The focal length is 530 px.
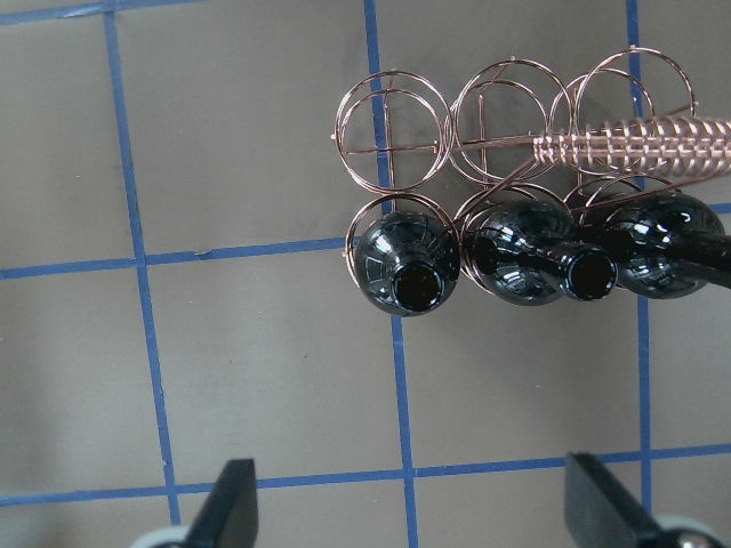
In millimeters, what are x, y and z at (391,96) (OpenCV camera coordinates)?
(18, -162, 492)

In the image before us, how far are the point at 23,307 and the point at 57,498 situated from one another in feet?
0.671

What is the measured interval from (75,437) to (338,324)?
0.297 metres

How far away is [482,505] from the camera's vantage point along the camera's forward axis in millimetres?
540

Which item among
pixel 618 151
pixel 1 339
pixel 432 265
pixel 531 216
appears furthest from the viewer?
pixel 1 339

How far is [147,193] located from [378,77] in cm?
24.6

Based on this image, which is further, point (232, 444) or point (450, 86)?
point (232, 444)

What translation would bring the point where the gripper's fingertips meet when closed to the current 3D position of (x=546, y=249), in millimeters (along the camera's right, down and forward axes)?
(88, -72, 139)

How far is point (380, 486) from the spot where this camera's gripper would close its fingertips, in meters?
0.413

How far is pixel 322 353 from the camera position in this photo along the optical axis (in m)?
0.524

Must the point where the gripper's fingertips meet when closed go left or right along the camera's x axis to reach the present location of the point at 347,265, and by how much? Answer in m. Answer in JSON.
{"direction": "left", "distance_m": 0.034}

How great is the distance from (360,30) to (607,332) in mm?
372

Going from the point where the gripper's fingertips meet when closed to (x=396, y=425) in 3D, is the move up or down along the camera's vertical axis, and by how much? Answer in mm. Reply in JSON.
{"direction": "down", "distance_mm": 96}

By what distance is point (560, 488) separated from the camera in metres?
0.536

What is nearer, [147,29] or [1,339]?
[147,29]

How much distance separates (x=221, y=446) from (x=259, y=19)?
0.418 meters

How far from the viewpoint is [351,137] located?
19.60 inches

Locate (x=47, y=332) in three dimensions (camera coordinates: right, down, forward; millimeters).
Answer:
(-326, 63, 528)

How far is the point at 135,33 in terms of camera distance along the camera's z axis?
1.606ft

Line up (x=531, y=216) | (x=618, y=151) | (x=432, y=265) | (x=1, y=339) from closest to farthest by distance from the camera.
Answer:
(x=618, y=151), (x=432, y=265), (x=531, y=216), (x=1, y=339)

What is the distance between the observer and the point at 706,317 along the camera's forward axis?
0.511 metres

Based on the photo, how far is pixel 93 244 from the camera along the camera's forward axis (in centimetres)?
51.6

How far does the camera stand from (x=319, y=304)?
518 millimetres

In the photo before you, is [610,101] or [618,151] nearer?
[618,151]

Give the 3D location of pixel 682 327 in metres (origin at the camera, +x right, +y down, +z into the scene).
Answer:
(0.302, 0.055, 0.513)

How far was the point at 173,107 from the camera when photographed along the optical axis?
0.498 metres

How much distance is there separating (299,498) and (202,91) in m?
0.415
